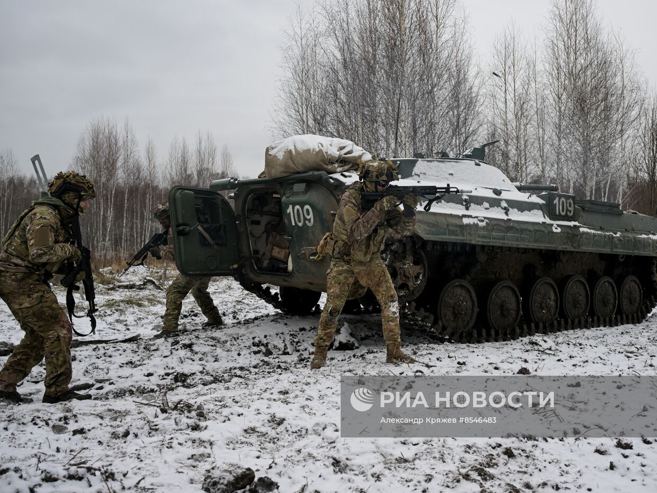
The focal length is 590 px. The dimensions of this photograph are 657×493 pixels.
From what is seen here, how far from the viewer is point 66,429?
3.80m

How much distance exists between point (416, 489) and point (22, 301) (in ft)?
10.4

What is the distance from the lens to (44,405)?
4.46m

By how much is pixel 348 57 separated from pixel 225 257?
1234 cm

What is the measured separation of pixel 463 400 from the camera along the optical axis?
14.2 feet

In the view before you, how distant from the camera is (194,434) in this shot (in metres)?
3.69

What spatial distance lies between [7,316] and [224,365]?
14.0 feet

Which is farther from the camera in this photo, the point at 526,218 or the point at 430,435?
the point at 526,218

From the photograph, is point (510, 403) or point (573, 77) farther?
point (573, 77)

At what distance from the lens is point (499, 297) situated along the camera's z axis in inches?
302

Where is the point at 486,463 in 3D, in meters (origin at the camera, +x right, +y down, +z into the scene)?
(0.90, 1.23, 3.34)

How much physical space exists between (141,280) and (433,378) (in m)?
10.4

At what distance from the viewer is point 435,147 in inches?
699

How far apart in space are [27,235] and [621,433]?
438 centimetres

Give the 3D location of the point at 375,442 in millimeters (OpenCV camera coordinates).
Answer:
(286, 1196, 3606)

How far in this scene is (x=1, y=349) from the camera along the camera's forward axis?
6.54 meters

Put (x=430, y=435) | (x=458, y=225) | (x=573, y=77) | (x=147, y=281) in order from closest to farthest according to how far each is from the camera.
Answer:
(x=430, y=435) → (x=458, y=225) → (x=147, y=281) → (x=573, y=77)

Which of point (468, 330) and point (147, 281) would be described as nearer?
point (468, 330)

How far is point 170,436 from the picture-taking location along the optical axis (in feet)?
12.1

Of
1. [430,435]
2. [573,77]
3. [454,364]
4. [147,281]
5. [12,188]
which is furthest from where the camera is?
[12,188]

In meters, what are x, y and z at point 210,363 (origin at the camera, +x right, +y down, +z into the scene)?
(-1.21, 1.20, 6.07)

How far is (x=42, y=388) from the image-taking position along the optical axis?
5.11 meters

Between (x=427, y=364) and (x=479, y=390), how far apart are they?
84 centimetres
